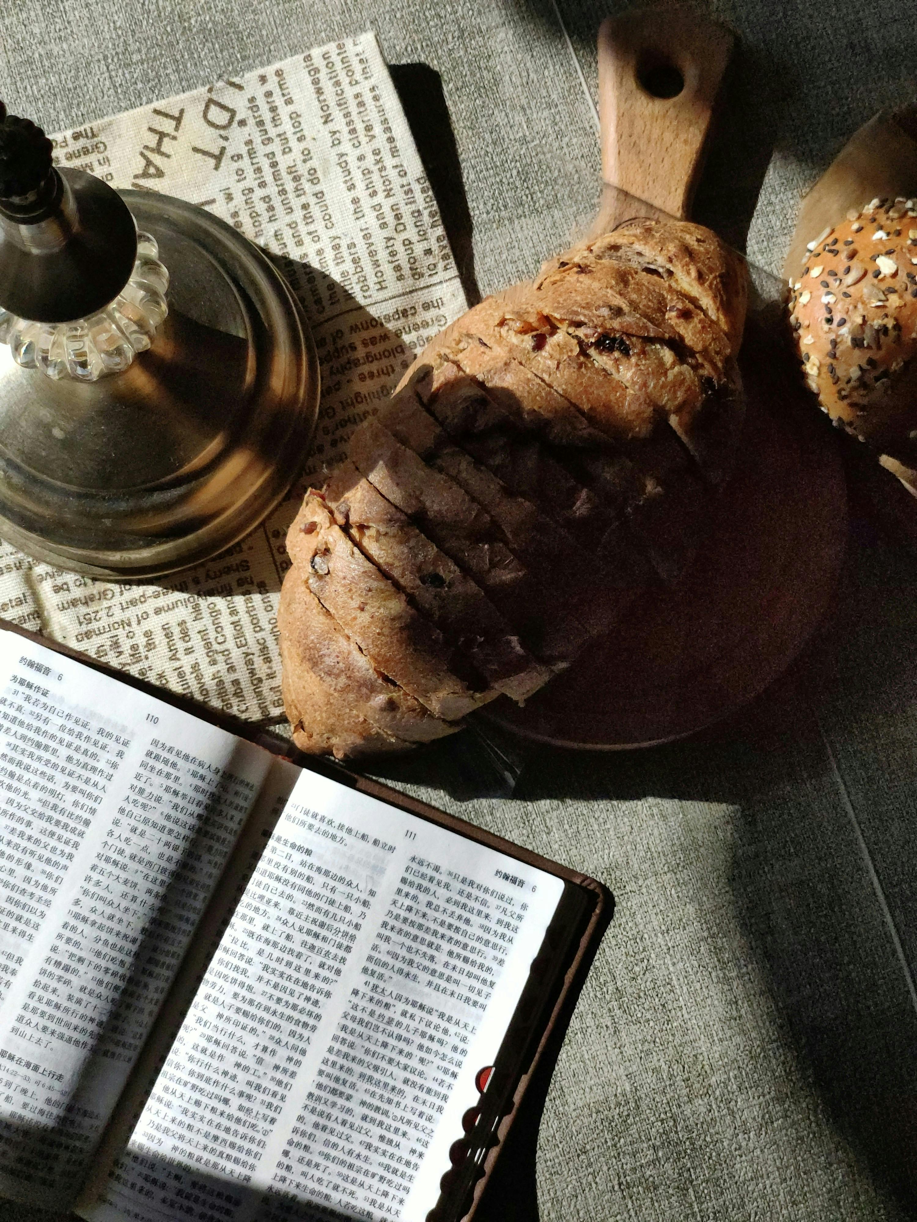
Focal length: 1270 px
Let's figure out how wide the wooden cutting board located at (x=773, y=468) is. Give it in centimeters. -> 18.1 cm.
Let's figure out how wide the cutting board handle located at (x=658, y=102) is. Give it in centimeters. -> 4.8 cm.
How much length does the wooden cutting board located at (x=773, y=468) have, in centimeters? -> 29.4 cm.
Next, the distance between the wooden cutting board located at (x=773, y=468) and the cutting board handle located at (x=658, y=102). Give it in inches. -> 6.5 in.
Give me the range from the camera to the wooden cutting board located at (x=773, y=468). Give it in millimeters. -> 527 mm.
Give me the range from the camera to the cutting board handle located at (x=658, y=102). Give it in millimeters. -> 543 mm.
